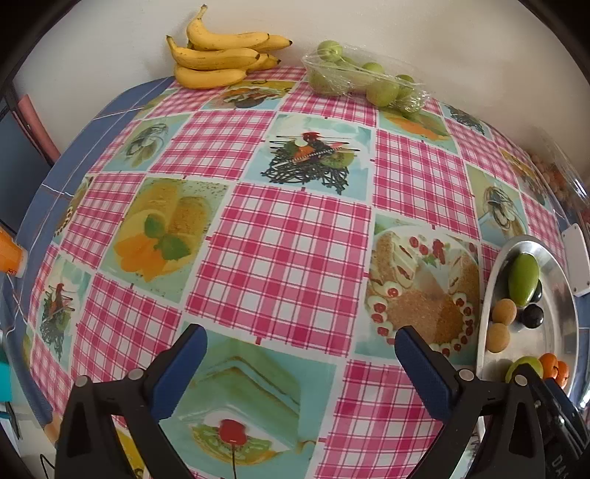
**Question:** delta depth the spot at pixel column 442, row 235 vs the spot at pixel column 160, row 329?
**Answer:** 3.1 centimeters

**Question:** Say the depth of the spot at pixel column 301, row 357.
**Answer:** 14.0 centimeters

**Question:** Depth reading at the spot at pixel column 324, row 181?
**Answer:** 19.4 centimeters

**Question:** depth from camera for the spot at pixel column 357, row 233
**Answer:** 17.4 centimeters

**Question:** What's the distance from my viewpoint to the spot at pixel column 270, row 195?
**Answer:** 18.8 centimeters

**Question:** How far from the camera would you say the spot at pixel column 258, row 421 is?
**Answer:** 12.0 centimeters

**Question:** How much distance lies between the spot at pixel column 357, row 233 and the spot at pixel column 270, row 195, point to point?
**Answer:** 8.0 centimeters

